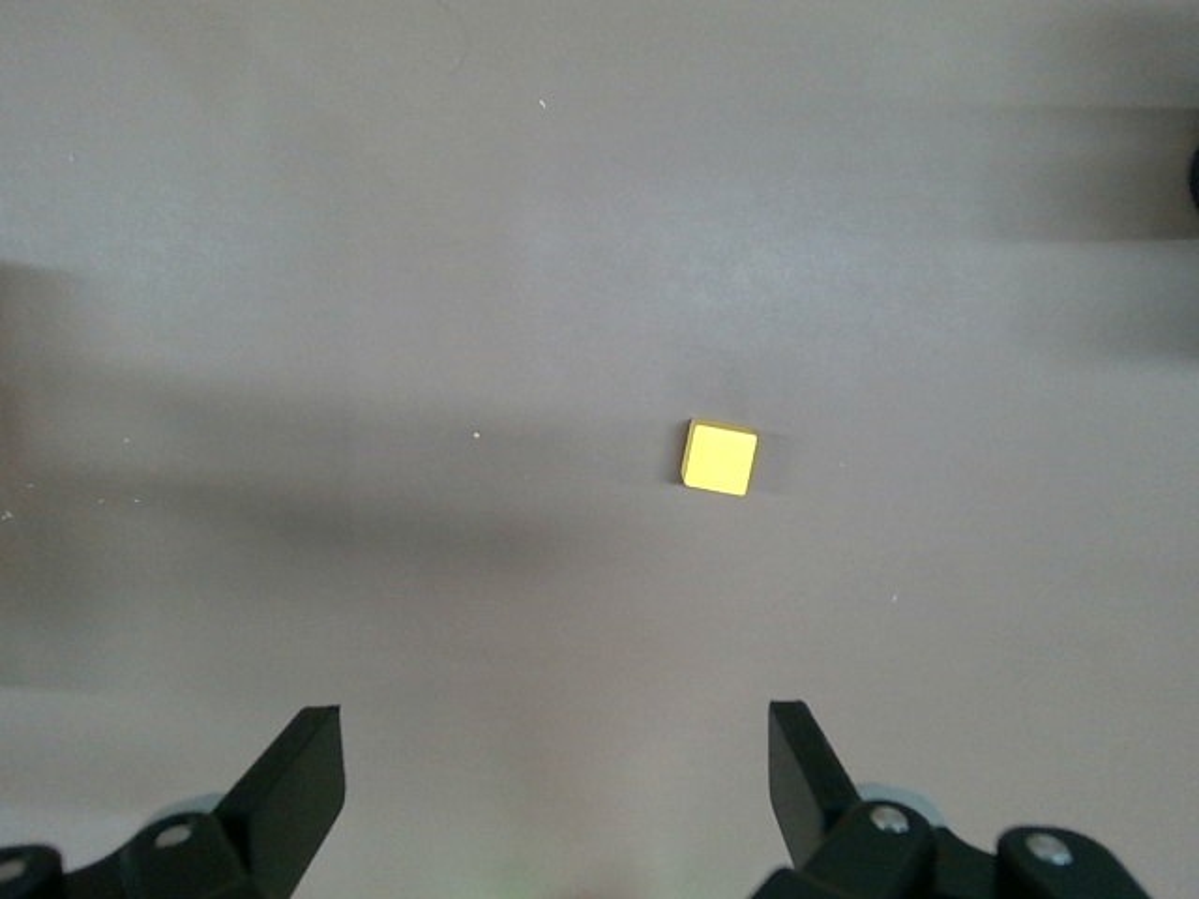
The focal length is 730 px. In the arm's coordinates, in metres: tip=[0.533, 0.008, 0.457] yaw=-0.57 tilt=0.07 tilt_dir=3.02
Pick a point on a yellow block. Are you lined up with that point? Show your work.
Yellow block: pixel (722, 459)
Where the gripper would land: (620, 443)
Offset right in the image ≈ 0.082 m
Offset up in the image ≈ -0.008 m
Image right, in the arm's axes = (cos(yaw), sin(yaw)) = (cos(-0.57), sin(-0.57)) = (0.842, -0.540)
Image up, in the arm's axes = (-sin(yaw), cos(yaw)) = (0.540, 0.842)
Move = offset right · image right + offset up · image up = 0.082 · (0.842, -0.540) + (-0.008) · (0.540, 0.842) = (0.065, -0.051) m
New position = tip + move = (0.533, 0.008) + (0.065, -0.051) = (0.598, -0.043) m
Length of the move = √(0.065² + (-0.051)²) = 0.083 m
Lined up (within 0.02 m)? 0.083 ≥ 0.02, so no
